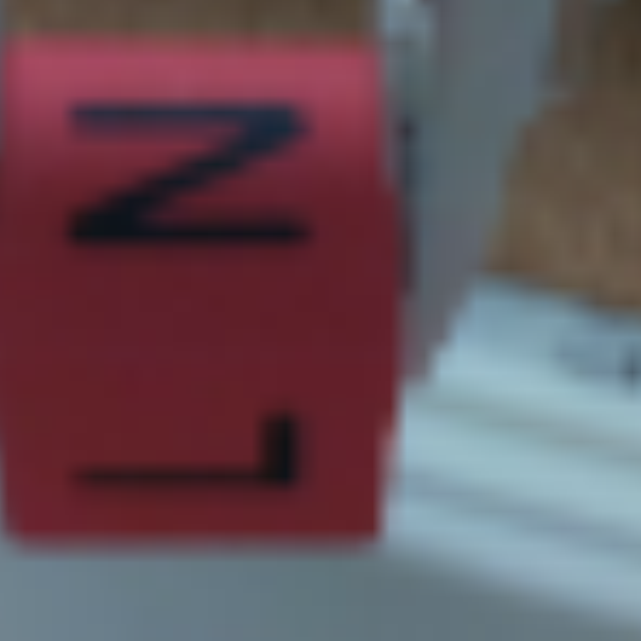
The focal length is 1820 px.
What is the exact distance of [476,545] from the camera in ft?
0.723

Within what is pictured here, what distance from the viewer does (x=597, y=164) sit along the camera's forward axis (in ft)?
0.911

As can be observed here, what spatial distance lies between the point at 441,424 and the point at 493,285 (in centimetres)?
2.5

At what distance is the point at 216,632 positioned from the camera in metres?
0.228

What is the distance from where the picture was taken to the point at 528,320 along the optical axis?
247mm

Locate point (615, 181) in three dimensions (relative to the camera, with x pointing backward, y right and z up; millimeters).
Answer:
(-274, 44, 21)

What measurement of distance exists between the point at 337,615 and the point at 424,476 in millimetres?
20

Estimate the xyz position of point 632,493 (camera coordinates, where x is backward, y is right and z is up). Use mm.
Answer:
(-230, 39, -22)

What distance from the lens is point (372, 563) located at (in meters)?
0.221

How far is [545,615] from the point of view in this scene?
0.730 ft

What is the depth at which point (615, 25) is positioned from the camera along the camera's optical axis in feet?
1.067

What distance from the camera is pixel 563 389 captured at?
242mm

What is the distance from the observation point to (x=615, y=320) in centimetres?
24.7

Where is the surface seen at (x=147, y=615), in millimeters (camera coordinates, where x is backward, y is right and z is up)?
(-228, -22, -37)

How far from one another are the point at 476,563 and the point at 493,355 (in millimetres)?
35
